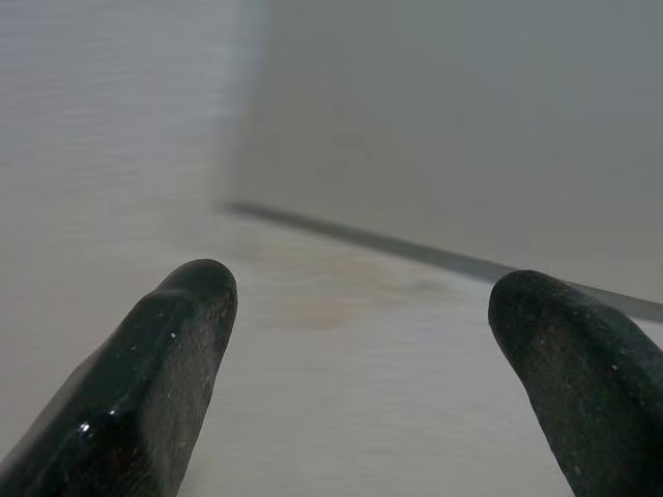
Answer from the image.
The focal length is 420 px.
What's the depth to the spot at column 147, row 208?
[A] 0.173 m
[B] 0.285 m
A
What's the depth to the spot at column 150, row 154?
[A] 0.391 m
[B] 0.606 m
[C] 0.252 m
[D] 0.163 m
D
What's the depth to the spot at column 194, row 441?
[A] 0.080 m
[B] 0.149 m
A
